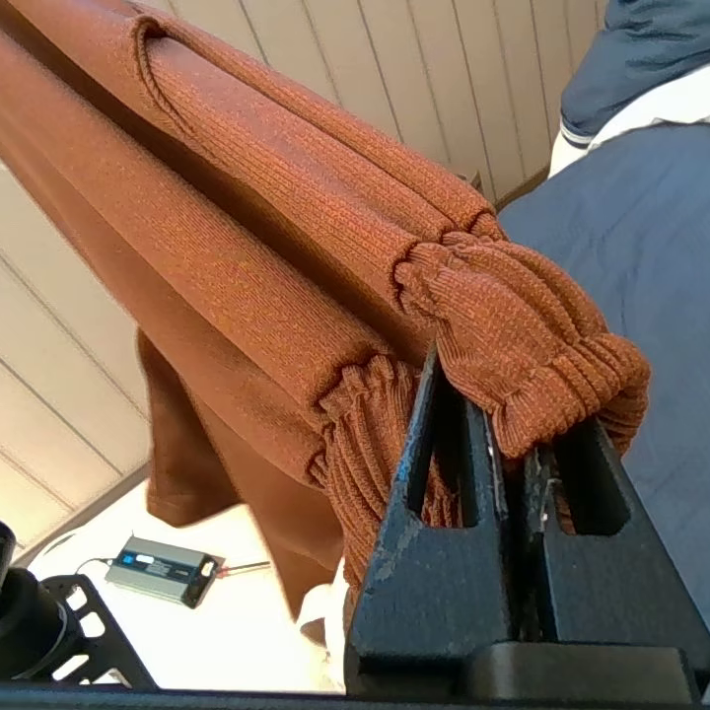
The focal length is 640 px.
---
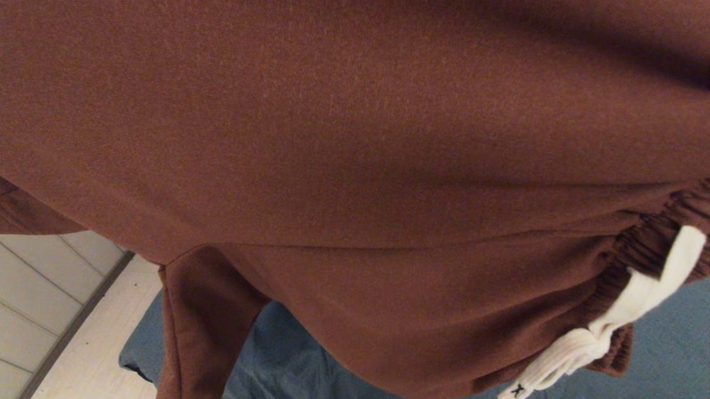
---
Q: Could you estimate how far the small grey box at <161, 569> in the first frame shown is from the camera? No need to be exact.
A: approximately 4ft
